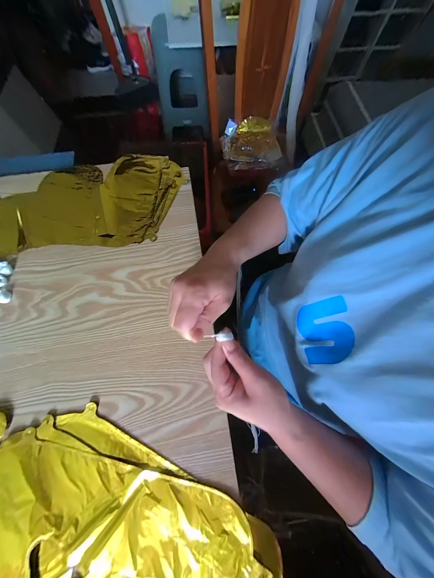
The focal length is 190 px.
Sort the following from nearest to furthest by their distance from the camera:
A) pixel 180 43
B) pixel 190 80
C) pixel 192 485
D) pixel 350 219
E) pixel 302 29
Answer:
1. pixel 350 219
2. pixel 192 485
3. pixel 302 29
4. pixel 180 43
5. pixel 190 80

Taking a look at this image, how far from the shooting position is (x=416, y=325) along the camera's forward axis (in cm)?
15.6

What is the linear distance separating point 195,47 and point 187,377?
6.217 feet

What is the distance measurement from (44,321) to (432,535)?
540 millimetres

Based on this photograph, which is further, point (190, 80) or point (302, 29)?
point (190, 80)

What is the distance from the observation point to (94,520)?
24.2 cm

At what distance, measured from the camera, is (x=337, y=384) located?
0.642 feet

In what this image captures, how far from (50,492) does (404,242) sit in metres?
0.508

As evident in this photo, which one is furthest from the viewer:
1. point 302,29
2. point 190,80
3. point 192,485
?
point 190,80

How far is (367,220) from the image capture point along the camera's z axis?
7.64 inches

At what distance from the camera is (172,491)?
0.833ft

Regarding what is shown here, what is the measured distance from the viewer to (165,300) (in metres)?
0.334

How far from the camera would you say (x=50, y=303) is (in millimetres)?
335

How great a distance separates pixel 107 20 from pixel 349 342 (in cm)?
196.4

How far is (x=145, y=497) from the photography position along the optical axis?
0.250 m

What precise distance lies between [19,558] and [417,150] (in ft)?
2.007

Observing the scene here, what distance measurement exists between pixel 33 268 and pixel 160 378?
32.0 centimetres

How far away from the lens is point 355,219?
0.678 feet

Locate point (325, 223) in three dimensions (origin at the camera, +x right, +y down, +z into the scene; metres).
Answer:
(0.142, -0.085, 0.245)

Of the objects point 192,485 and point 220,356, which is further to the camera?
point 192,485

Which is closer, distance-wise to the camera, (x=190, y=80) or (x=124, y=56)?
(x=124, y=56)

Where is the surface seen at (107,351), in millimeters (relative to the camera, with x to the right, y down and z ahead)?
(-182, 104, 310)

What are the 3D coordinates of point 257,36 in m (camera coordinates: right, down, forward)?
(0.153, -0.953, 0.704)
